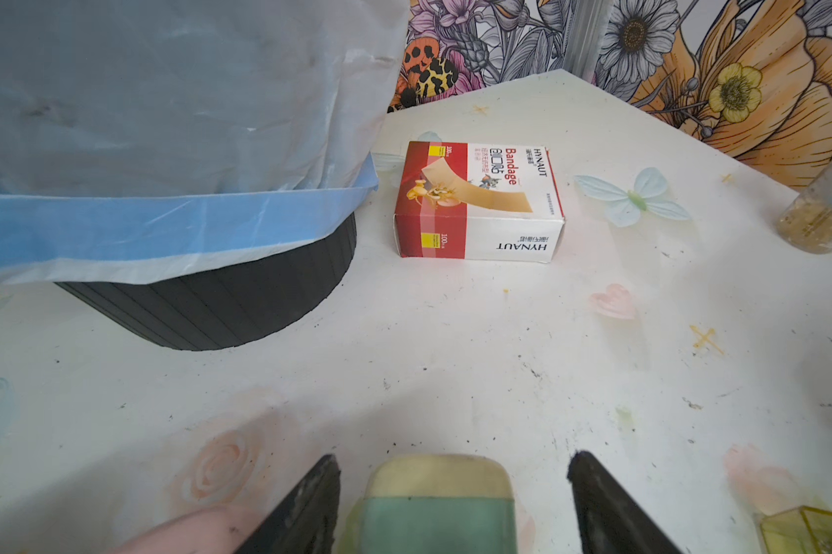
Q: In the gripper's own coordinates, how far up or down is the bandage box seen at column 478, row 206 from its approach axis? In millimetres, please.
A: Up: 22 millimetres.
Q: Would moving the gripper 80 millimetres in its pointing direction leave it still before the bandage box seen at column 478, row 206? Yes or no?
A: Yes.
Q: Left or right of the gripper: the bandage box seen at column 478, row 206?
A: Right.
